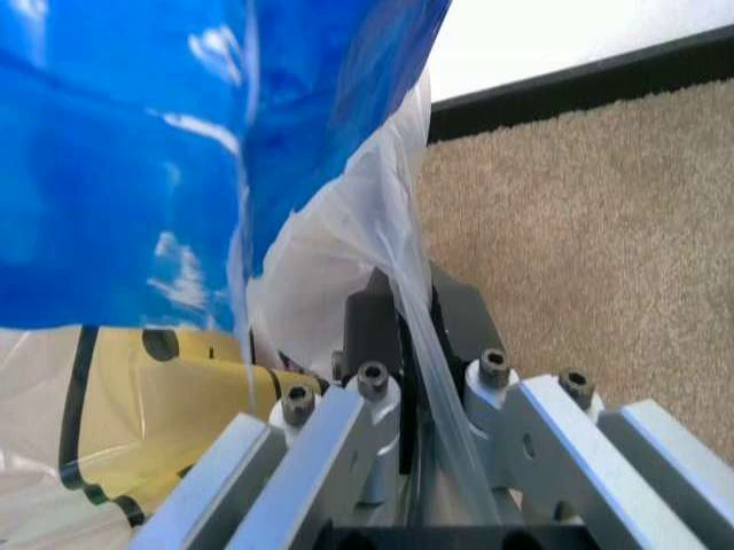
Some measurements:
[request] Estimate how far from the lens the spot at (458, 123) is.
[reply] About 47.5 centimeters from the camera.
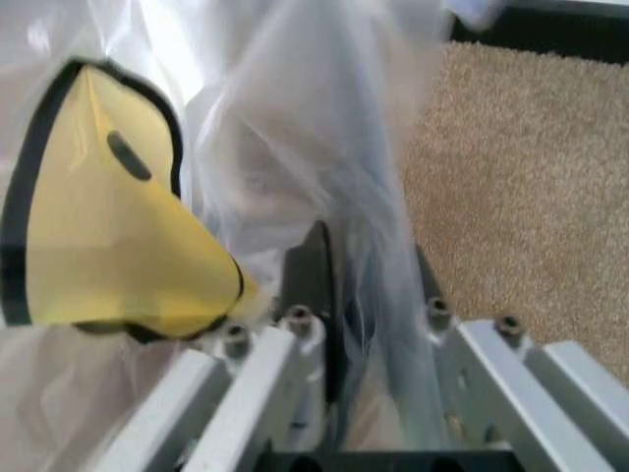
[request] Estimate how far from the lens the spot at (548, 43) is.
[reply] About 35.1 centimeters from the camera.
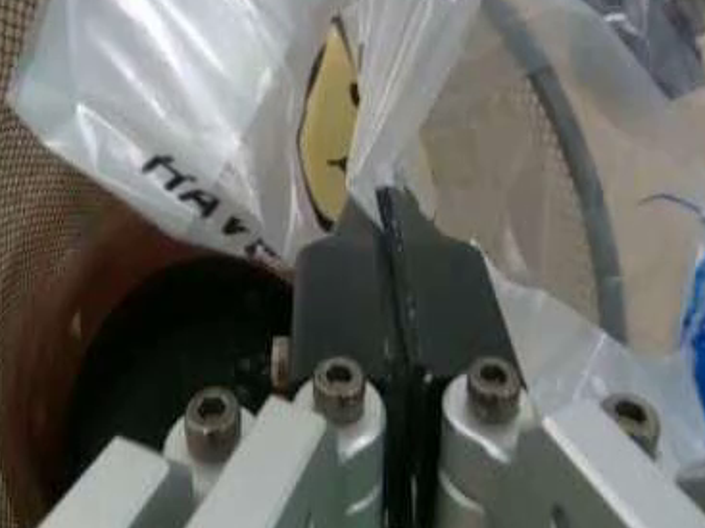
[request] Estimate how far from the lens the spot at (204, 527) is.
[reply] About 6.7 centimeters from the camera.
